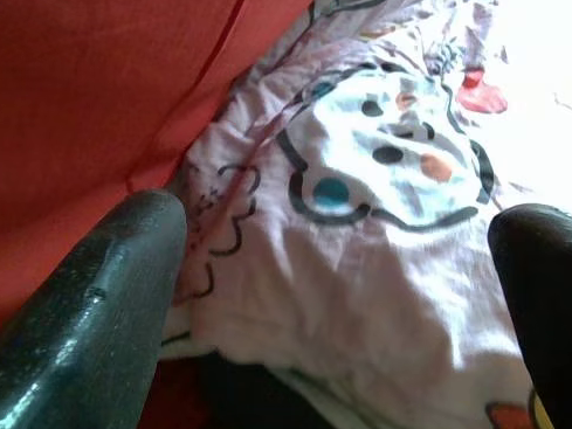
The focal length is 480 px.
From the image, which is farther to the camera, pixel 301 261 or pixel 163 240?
pixel 301 261

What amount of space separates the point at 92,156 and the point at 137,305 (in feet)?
0.572

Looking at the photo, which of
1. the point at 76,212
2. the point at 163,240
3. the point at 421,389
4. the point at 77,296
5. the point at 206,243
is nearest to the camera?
the point at 77,296

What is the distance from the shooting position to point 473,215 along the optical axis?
1.109 ft

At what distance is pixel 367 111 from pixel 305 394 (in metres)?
0.258

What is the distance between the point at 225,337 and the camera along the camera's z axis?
361 mm

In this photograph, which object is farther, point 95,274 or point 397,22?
point 397,22

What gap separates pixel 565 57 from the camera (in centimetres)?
50.9

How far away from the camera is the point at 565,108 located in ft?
1.468

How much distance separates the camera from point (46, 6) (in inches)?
5.45

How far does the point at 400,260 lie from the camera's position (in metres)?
0.314

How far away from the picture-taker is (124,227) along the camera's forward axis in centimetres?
8.0

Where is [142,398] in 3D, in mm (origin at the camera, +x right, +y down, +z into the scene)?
(-24, 31, 81)

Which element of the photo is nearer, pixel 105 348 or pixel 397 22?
pixel 105 348

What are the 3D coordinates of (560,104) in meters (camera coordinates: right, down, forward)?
(0.273, -0.109, 0.450)

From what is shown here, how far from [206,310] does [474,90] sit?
0.316m

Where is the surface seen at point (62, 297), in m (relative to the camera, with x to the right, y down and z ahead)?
(-0.030, 0.011, 0.064)

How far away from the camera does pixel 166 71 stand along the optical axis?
0.217 meters

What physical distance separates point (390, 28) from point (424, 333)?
0.340 metres

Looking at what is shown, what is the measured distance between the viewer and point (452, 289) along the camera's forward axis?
30.8 cm

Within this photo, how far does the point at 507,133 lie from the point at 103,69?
35.0 cm

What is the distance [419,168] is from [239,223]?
14.4cm

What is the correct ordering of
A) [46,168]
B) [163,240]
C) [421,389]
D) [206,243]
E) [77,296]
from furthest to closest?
1. [206,243]
2. [421,389]
3. [46,168]
4. [163,240]
5. [77,296]
